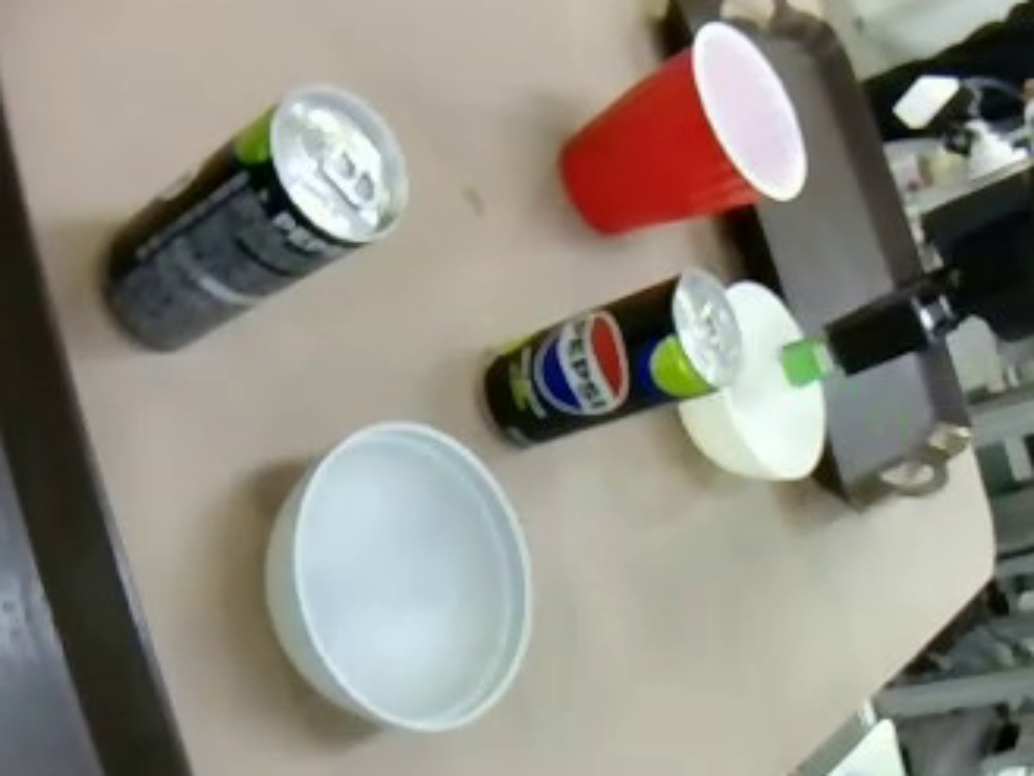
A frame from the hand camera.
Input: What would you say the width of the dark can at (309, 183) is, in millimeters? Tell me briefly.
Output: Width-wise, the dark can at (309, 183) comes in at 49mm.
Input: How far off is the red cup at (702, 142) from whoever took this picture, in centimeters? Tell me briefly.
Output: The red cup at (702, 142) lies at roughly 53.2cm from the camera.
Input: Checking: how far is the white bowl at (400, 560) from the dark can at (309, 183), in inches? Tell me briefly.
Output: The white bowl at (400, 560) and the dark can at (309, 183) are 7.3in apart.
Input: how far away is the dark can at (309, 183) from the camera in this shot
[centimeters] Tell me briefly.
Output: In camera coordinates, the dark can at (309, 183) has a depth of 32.7cm.
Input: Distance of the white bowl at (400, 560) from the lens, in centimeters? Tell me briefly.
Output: The depth of the white bowl at (400, 560) is 47.1cm.
